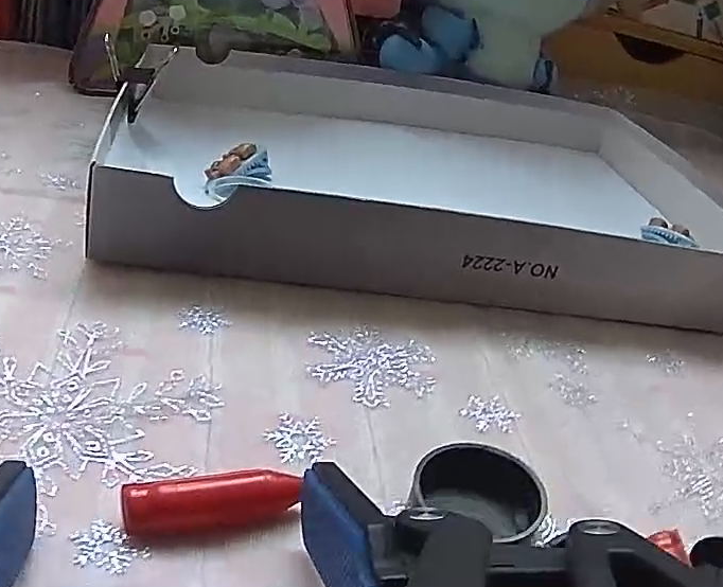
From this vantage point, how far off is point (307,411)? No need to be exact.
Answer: 21 cm
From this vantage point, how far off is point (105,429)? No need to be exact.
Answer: 19 cm
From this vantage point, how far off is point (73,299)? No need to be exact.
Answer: 23 cm
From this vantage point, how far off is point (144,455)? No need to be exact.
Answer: 18 cm
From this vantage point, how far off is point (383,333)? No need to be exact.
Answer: 25 cm
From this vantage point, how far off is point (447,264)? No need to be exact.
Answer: 27 cm
